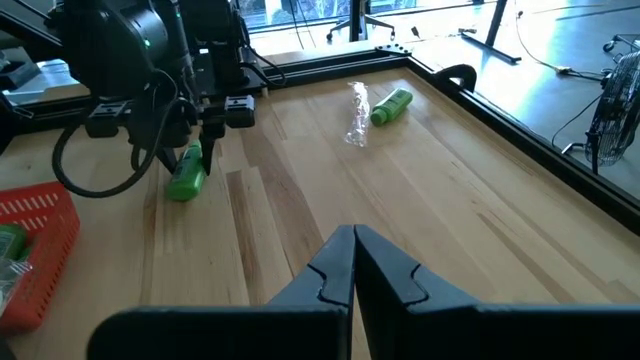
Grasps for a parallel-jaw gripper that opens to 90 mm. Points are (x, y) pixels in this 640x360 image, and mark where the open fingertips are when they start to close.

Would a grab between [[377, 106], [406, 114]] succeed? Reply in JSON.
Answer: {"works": true}

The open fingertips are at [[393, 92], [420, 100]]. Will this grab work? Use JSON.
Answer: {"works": false, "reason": "slips"}

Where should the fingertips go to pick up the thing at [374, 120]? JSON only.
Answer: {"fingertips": [[373, 103], [416, 113]]}

